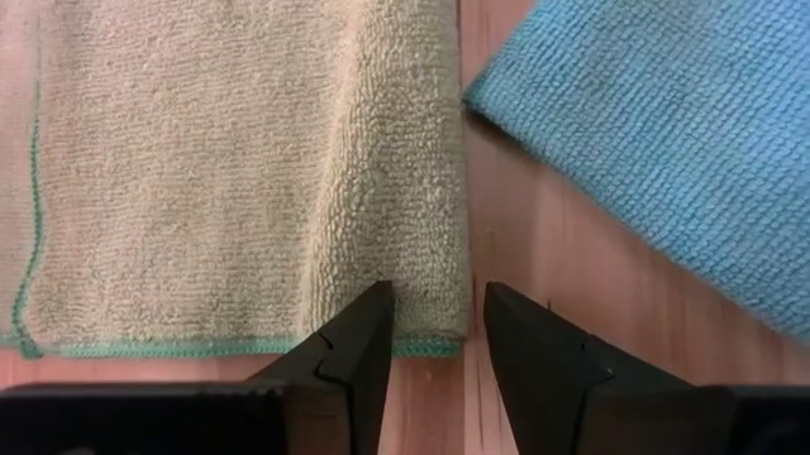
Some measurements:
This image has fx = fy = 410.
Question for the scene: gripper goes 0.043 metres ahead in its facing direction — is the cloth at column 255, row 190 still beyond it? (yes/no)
No.
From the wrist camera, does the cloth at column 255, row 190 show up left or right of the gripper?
left
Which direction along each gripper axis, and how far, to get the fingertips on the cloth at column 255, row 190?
0.060 metres left; 0.023 metres up; 0.032 metres forward.
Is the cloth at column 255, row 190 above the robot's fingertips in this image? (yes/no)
Yes.
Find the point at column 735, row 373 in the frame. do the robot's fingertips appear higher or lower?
Higher.
